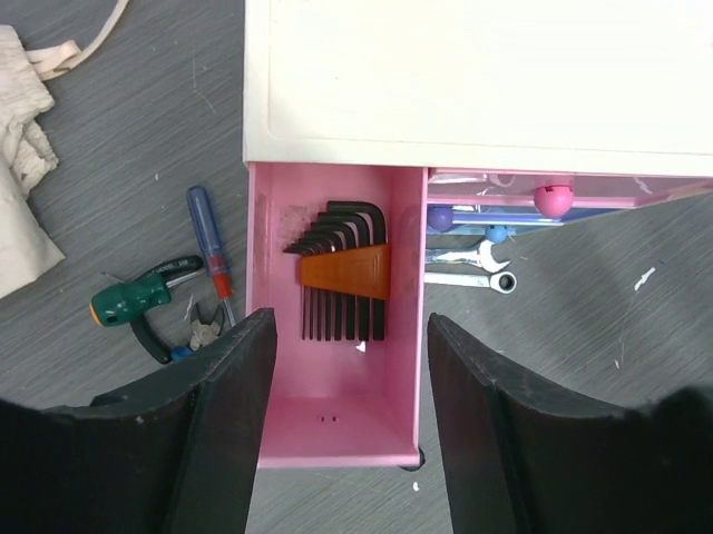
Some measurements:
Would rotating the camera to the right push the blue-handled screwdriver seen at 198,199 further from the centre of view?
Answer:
yes
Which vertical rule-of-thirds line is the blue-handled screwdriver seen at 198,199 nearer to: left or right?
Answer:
left
